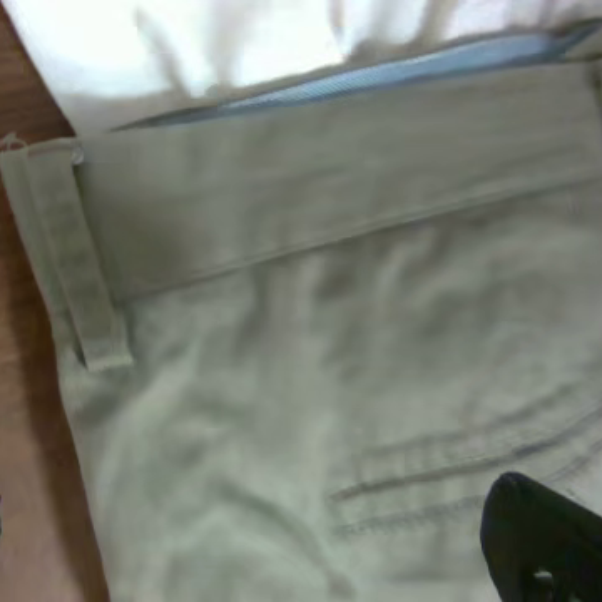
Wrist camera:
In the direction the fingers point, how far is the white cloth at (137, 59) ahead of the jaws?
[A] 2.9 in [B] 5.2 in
[A]
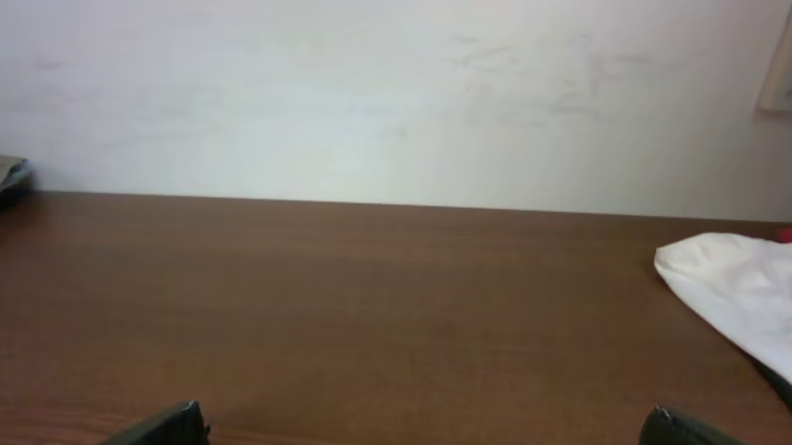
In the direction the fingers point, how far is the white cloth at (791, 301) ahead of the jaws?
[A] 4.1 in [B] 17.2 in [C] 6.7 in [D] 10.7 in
[D]
